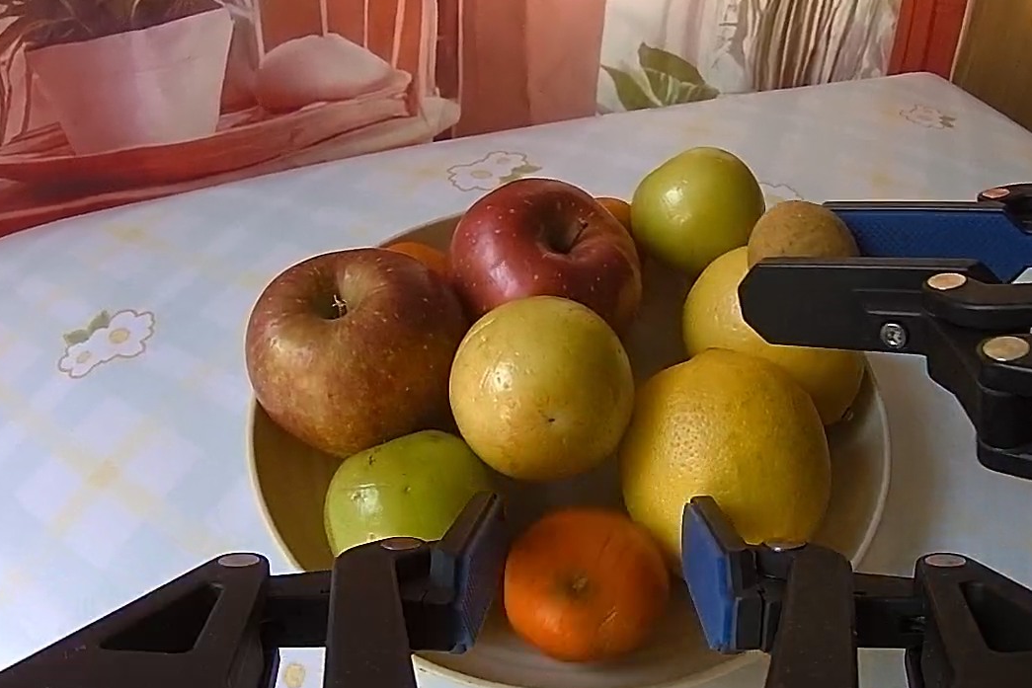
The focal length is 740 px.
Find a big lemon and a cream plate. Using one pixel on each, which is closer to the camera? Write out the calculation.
Big lemon: pixel (728, 447), depth ≈ 17.1 cm
Cream plate: pixel (873, 458), depth ≈ 20.8 cm
Depths: 17.1 < 20.8
Answer: big lemon
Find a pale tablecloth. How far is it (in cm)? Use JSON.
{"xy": [59, 419], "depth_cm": 22.5}
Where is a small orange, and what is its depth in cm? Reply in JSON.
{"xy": [586, 581], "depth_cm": 16.1}
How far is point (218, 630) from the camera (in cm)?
7.3
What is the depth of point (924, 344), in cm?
12.5
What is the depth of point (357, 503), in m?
0.17
